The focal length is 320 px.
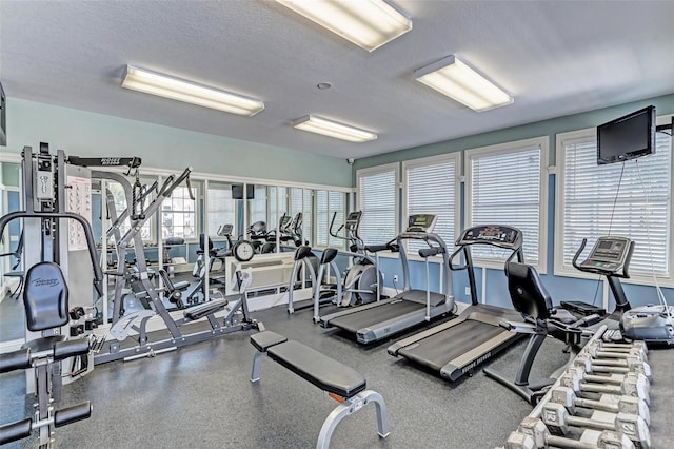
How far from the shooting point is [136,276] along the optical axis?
12.1 feet

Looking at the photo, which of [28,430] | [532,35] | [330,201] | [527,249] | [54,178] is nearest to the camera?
[28,430]

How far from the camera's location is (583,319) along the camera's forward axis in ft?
9.69

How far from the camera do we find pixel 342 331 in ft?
14.2

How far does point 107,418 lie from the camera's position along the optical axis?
241 centimetres

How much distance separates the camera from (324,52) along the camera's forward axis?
98.7 inches

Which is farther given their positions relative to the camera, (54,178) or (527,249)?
(527,249)

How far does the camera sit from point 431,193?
565cm

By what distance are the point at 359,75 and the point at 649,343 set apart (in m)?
3.00

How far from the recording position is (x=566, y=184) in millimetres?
4141

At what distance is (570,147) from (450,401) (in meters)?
3.51

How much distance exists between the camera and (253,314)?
16.9 feet

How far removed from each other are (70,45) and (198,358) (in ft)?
9.90

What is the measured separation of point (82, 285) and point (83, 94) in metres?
1.98

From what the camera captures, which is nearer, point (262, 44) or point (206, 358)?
point (262, 44)

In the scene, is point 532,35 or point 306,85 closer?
point 532,35

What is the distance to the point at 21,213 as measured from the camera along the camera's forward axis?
2.07 meters

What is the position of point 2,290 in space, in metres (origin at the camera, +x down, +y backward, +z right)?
(0.86, -4.19, -4.39)

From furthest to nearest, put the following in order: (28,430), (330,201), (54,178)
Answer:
(330,201) → (54,178) → (28,430)

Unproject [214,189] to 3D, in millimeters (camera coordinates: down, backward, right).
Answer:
(-554, -5012, -1926)

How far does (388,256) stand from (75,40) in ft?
17.6

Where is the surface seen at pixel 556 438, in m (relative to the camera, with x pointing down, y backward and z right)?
(0.82, -1.22, 0.84)

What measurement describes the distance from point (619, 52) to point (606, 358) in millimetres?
2360
